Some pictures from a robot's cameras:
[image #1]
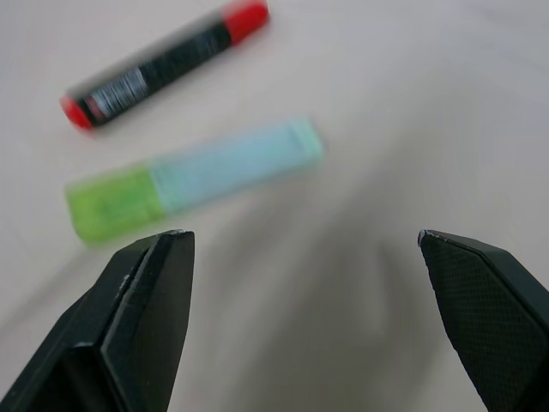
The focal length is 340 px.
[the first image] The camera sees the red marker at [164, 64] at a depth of 156 millimeters.
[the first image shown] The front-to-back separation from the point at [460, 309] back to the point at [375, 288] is 42 millimeters.
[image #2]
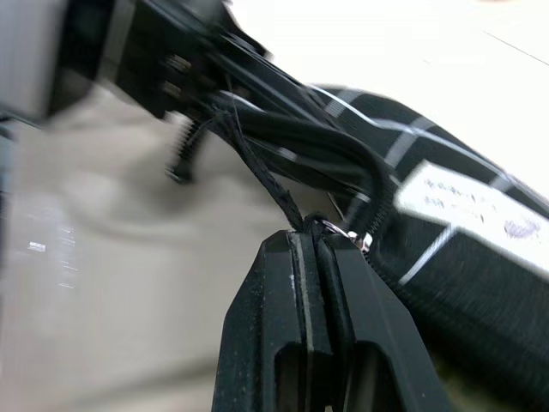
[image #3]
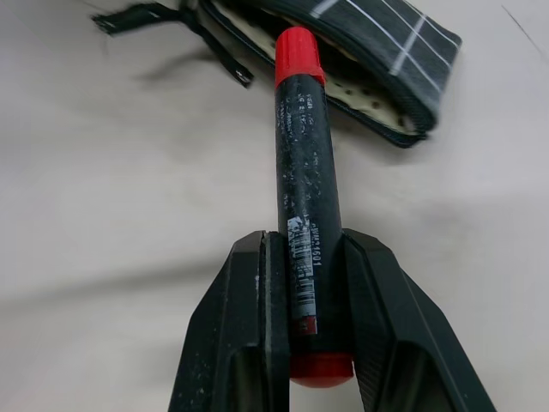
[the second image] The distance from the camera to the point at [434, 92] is 239 millimeters.
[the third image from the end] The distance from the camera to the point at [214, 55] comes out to 170 millimeters.
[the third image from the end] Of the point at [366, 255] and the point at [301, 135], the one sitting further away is the point at [301, 135].
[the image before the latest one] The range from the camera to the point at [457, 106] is 227 millimeters.
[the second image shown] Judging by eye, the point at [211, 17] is 120 millimeters from the camera.
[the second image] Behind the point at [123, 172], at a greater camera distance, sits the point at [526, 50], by 98 millimeters.
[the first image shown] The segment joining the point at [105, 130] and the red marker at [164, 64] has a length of 40 millimeters.
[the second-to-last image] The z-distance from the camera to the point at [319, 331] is 60 millimeters.
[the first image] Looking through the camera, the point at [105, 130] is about 154 millimeters away.
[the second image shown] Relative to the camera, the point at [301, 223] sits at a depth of 101 millimeters.
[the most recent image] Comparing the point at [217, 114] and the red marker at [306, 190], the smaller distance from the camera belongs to the red marker at [306, 190].
